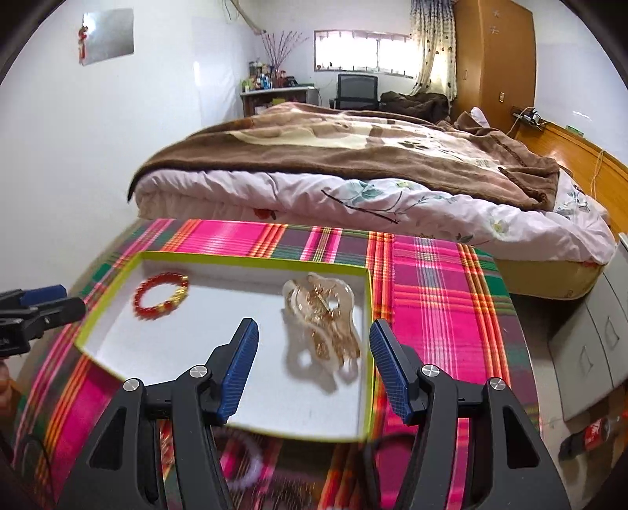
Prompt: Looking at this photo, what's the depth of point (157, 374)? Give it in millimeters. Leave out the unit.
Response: 168

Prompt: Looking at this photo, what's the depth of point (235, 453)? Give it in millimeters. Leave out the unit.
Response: 128

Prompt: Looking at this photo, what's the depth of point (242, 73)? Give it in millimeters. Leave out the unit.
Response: 1886

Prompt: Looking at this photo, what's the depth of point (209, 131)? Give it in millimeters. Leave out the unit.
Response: 830

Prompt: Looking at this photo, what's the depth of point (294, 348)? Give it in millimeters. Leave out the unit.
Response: 195

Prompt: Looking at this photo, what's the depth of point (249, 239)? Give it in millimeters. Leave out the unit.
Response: 314

